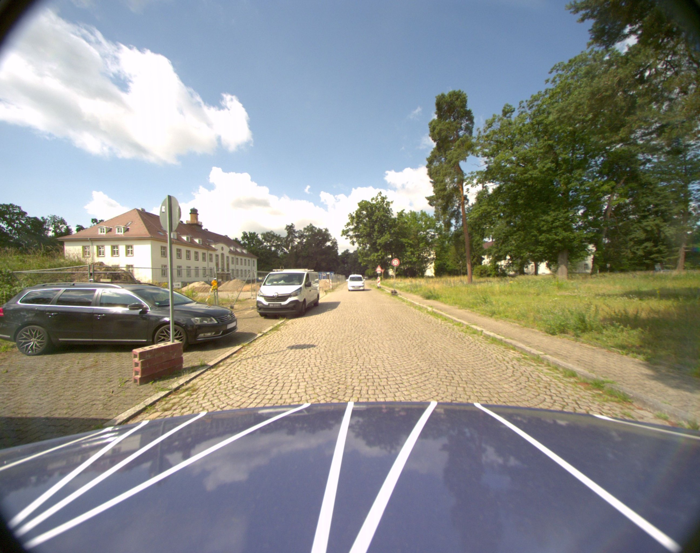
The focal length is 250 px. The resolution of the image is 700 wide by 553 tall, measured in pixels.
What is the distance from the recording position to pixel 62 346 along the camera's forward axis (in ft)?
16.5

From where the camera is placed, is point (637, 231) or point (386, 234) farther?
point (637, 231)

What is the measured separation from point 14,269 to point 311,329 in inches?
490

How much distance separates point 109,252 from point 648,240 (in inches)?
4270

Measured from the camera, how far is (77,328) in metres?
5.03

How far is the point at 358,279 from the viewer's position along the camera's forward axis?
94.5ft

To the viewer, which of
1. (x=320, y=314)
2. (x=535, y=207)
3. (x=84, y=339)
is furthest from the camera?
(x=535, y=207)

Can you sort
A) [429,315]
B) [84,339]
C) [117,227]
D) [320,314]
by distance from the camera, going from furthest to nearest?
[117,227] → [320,314] → [429,315] → [84,339]

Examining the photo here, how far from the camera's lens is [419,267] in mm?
54250

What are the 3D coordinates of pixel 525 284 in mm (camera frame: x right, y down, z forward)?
(14928, 469, 21054)

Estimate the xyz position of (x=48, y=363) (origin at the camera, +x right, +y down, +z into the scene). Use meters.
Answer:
(-6.38, 1.77, 5.17)

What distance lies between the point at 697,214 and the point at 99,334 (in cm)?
8651

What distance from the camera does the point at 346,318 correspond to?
9677 millimetres

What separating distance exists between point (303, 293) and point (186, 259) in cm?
5730

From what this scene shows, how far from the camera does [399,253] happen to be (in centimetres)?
4936

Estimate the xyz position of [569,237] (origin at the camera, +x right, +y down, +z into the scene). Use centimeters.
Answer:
(2679, -508, 3019)

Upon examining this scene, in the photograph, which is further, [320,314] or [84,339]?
[320,314]

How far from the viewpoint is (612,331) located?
547 centimetres

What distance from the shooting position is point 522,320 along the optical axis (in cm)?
729

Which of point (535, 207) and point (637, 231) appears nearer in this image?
point (535, 207)

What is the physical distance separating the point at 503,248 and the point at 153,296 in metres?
57.7

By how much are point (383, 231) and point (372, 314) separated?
38752mm

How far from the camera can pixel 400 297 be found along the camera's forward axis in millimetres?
17863
